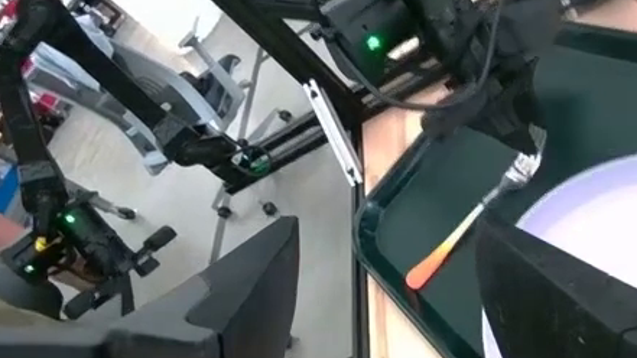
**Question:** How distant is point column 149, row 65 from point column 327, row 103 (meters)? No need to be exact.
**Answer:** approx. 1.61 meters

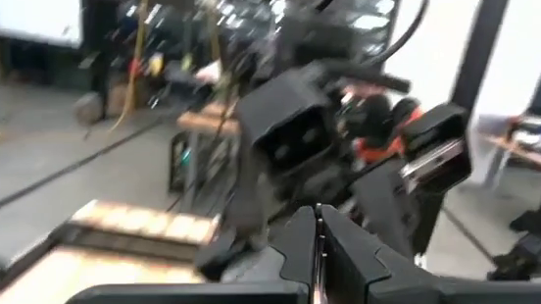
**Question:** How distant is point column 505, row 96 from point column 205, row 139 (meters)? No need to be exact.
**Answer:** approx. 3.98 meters

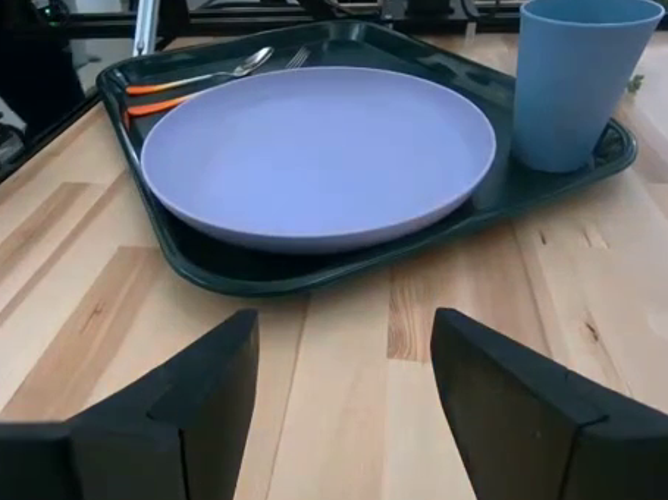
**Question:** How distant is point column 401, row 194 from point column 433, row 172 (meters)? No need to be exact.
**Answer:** approx. 0.04 meters

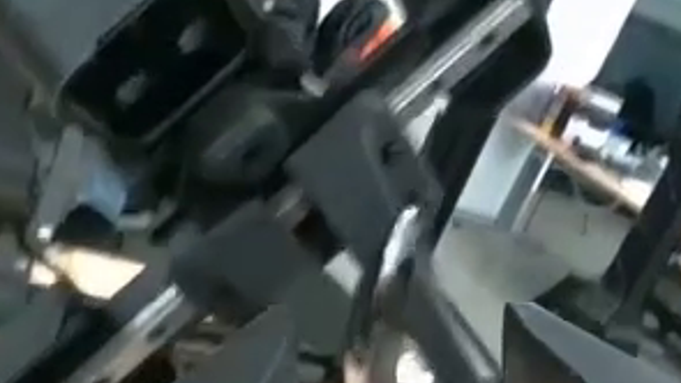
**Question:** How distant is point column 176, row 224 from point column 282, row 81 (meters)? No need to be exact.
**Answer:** approx. 0.05 meters

